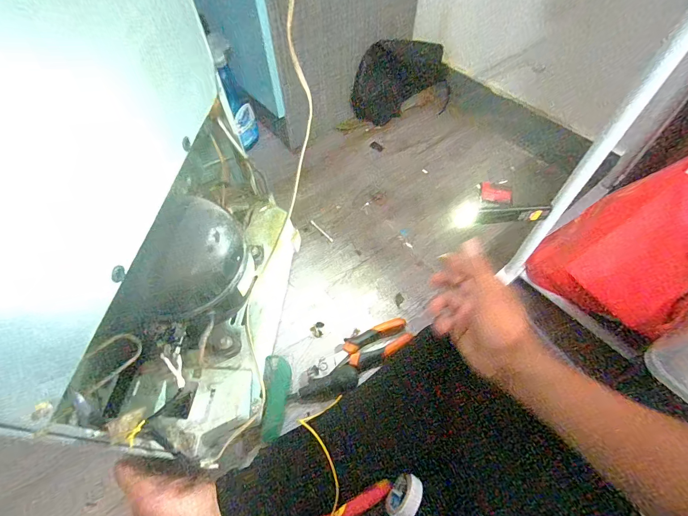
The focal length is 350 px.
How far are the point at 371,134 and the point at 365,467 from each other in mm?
750

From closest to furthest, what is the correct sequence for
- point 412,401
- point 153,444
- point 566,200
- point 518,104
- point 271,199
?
point 153,444
point 566,200
point 412,401
point 271,199
point 518,104

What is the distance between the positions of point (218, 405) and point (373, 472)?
23.2 centimetres

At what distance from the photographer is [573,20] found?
2.142ft

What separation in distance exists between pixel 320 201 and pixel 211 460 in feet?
1.73

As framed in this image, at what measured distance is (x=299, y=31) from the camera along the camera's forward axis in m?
0.82

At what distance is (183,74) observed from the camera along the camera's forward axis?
462 millimetres

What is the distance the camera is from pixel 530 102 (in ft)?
2.64

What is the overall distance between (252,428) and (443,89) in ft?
2.83

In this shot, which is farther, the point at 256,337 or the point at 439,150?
the point at 439,150

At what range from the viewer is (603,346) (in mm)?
528

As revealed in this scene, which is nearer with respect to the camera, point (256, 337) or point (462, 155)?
point (256, 337)

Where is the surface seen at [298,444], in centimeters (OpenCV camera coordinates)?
(-6.8, 27.6, 51.7)

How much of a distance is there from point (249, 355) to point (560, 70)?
0.82m

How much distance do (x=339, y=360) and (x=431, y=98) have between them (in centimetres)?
70.4

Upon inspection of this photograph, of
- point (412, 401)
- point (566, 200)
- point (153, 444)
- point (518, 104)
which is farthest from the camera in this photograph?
point (518, 104)

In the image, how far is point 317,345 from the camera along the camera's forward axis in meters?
0.61

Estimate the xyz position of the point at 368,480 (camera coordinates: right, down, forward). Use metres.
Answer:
(0.033, 0.298, 0.469)

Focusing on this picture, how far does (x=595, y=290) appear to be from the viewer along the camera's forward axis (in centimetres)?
50.1

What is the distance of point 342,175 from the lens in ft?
2.76

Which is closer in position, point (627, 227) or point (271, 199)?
point (627, 227)

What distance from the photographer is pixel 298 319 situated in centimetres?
63.2

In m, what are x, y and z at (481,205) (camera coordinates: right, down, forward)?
(0.303, -0.117, 0.774)
